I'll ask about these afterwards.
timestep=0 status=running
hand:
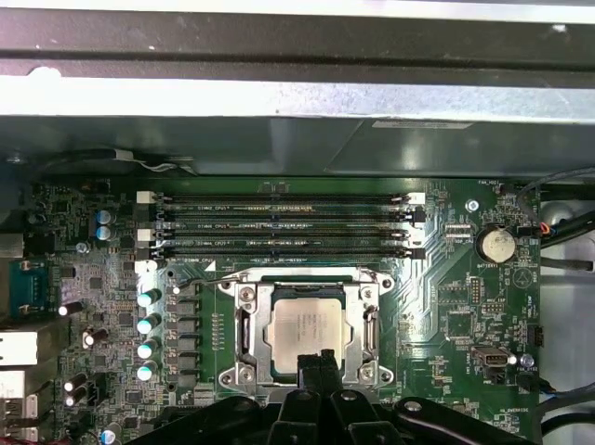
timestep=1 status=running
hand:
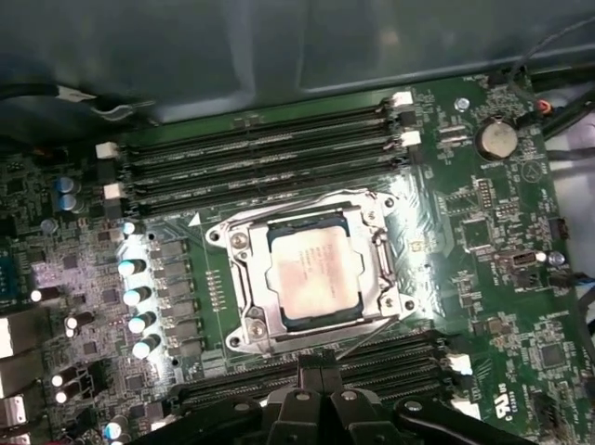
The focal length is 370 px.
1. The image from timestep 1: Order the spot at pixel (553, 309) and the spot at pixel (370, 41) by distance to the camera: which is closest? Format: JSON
{"result": "spot at pixel (370, 41)"}
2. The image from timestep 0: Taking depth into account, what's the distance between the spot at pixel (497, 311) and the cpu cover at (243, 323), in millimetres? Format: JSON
{"result_mm": 153}
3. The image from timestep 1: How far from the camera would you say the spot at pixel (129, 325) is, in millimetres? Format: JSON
{"result_mm": 180}
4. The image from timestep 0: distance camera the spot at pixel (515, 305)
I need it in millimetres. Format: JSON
{"result_mm": 223}
